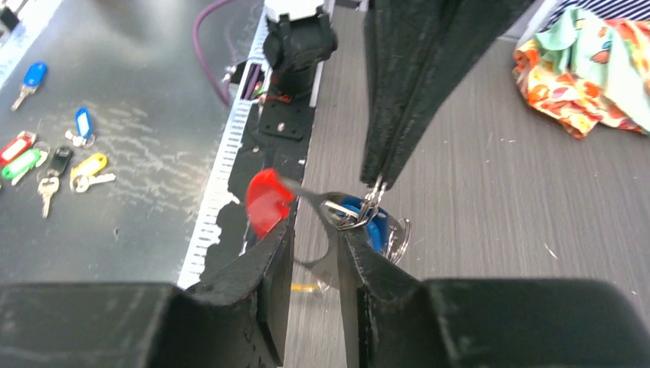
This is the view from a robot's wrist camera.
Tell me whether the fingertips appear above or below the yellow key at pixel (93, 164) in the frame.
below
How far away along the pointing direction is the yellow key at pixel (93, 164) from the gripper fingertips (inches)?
9.1
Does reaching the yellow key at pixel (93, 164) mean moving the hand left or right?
left
